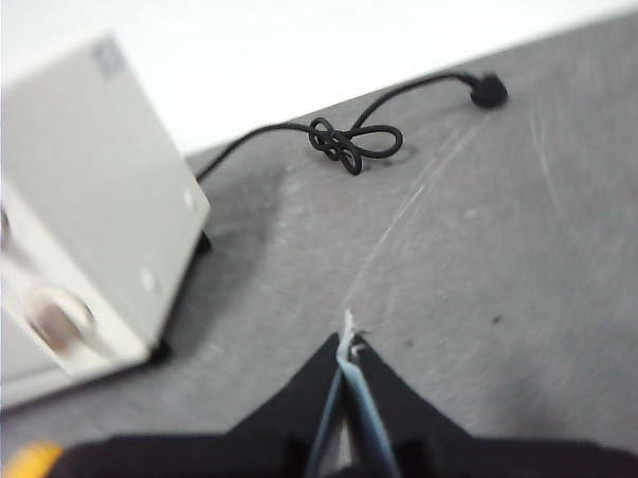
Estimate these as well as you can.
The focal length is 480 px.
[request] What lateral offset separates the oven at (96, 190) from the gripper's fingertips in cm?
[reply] 16.6 cm left
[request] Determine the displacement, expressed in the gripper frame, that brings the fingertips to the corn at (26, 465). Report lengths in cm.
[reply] 19.7 cm left / 15.6 cm down / 11.0 cm forward
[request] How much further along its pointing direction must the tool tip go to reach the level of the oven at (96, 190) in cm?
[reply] ~19.8 cm
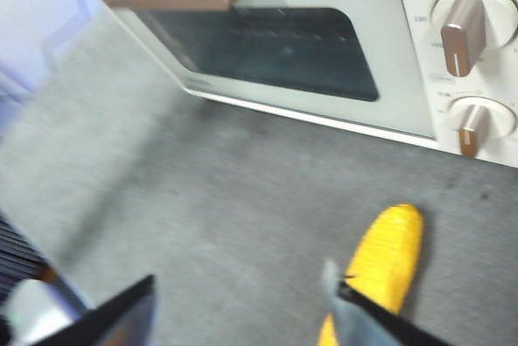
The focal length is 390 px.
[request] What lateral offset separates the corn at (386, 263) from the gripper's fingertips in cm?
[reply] 9.8 cm right
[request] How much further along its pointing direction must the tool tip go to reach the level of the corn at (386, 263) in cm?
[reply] ~12.5 cm
